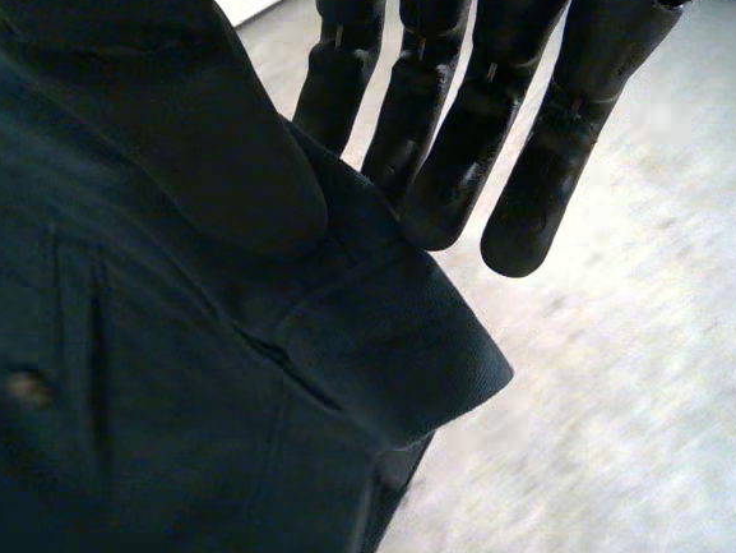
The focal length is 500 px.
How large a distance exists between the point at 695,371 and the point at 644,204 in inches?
9.91

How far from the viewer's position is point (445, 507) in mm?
521

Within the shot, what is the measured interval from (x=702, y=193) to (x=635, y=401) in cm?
35.9

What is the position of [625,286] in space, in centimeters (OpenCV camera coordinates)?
(33.6, 1.3, 65.7)

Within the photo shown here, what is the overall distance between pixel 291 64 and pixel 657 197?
656 mm

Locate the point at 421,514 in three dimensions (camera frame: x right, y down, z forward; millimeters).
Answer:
(54, 241, 515)

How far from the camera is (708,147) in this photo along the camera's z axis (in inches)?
30.81

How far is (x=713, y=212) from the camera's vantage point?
2.354 ft

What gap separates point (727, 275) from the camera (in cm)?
66.3

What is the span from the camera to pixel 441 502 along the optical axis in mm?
524

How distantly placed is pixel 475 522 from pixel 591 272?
352 millimetres

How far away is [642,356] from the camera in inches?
23.91

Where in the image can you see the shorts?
[149,408]

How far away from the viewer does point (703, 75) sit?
0.866 meters

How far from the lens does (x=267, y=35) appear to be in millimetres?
953
